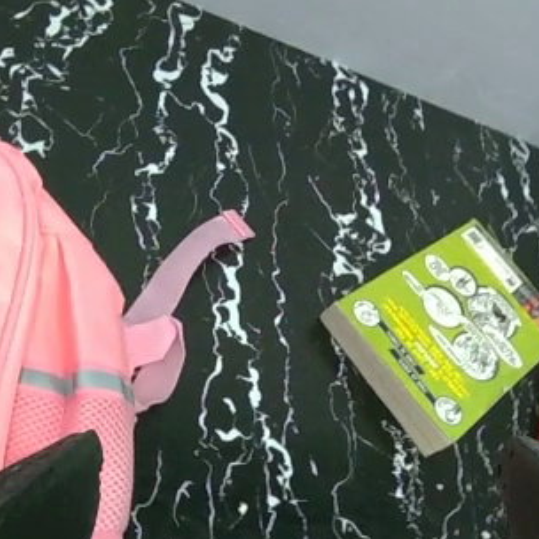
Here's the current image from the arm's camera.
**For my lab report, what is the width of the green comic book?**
About 128 millimeters.

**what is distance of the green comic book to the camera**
About 537 millimeters.

